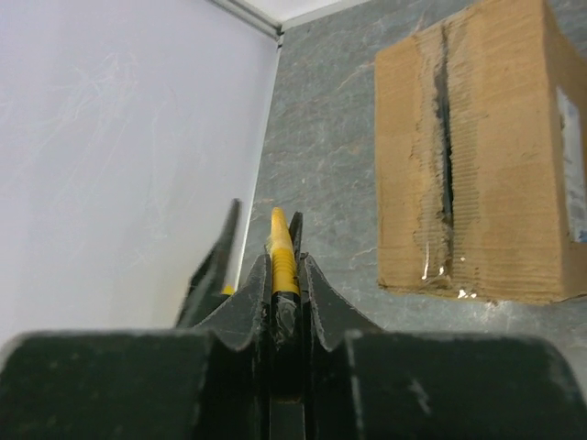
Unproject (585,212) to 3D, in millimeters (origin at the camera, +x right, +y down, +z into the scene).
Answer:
(274, -8, 330)

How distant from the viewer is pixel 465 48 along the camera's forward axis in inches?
12.14

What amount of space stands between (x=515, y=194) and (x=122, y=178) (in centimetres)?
65.3

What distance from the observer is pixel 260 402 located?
74 mm

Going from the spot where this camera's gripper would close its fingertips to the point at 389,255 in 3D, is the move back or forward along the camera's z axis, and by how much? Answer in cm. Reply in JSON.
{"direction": "forward", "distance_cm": 19.3}

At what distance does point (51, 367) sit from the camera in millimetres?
33

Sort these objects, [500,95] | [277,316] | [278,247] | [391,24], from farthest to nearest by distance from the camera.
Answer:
1. [391,24]
2. [500,95]
3. [278,247]
4. [277,316]

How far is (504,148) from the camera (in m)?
0.278

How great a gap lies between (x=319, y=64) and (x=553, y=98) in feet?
1.635

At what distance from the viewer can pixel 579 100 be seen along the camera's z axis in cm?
34.1

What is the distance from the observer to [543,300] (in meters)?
0.249

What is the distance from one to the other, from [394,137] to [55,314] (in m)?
0.662

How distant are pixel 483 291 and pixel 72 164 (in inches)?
26.00

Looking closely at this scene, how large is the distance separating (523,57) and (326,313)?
292 millimetres

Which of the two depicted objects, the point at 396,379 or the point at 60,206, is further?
the point at 60,206

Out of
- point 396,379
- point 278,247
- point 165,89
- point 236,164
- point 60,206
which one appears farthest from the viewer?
point 236,164

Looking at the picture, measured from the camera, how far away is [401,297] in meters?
0.521

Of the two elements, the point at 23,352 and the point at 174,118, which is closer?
the point at 23,352

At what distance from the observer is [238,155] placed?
2.786ft

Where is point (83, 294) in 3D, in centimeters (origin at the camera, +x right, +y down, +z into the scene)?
(-39.7, 14.1, 67.6)

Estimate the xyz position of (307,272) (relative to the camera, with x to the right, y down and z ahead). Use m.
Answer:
(0.005, 0.018, 0.121)

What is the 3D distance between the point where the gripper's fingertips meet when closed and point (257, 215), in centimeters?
64.8

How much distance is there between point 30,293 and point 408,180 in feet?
2.140

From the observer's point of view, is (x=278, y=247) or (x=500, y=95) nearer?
(x=278, y=247)

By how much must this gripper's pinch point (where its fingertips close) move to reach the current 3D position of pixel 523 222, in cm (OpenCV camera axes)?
(17.4, -1.7, 11.4)

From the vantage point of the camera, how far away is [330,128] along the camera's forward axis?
25.89 inches

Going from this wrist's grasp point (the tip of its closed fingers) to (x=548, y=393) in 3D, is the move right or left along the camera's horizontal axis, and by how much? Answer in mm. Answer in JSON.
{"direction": "right", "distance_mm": 25}
